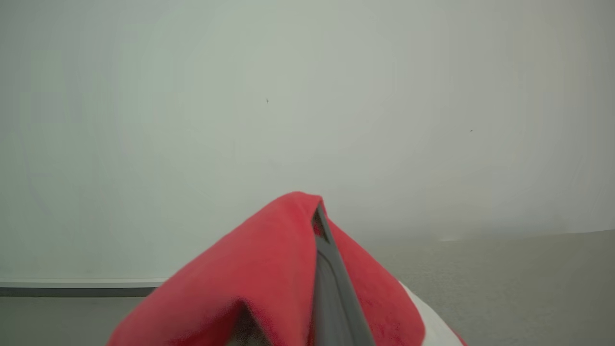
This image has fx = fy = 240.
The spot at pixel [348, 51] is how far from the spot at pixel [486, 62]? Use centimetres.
33.3 cm
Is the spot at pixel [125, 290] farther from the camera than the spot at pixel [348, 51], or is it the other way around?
The spot at pixel [125, 290]
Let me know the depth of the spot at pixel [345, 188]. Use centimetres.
64.4 cm
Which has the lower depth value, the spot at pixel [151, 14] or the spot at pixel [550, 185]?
The spot at pixel [151, 14]
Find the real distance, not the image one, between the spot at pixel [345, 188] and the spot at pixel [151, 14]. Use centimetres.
58.3 cm
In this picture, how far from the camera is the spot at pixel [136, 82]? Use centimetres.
51.6 cm
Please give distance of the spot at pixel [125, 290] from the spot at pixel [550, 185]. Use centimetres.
134.8 cm
